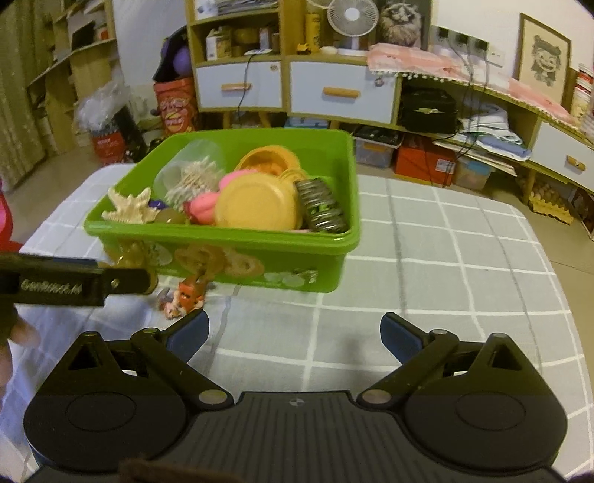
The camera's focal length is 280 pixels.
So how far is the spot at pixel (x=193, y=452) from the checked cloth seen at (x=445, y=279)? Roughly is fine.

~25 centimetres.

closer one? the spot at pixel (x=193, y=452) / the small orange figurine seen at (x=185, y=294)

The spot at pixel (x=193, y=452).

Tell me the distance from the camera to the checked cloth seen at (x=445, y=279). Roughly is fine.

~23 centimetres.

